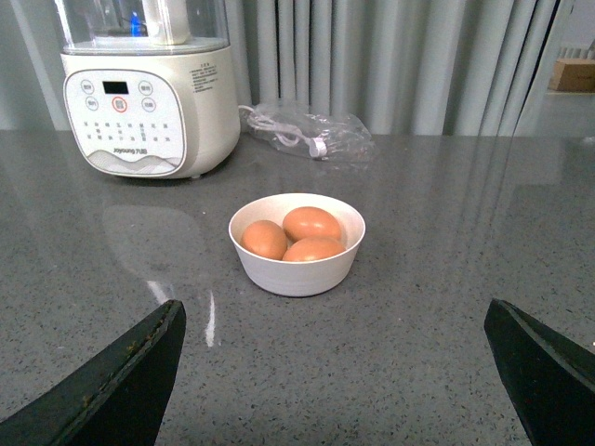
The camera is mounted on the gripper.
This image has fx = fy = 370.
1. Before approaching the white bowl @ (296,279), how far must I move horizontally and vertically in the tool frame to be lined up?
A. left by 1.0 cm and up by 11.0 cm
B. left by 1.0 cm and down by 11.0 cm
B. left by 1.0 cm and down by 11.0 cm
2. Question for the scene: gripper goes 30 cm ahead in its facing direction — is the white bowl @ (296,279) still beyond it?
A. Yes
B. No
B. No
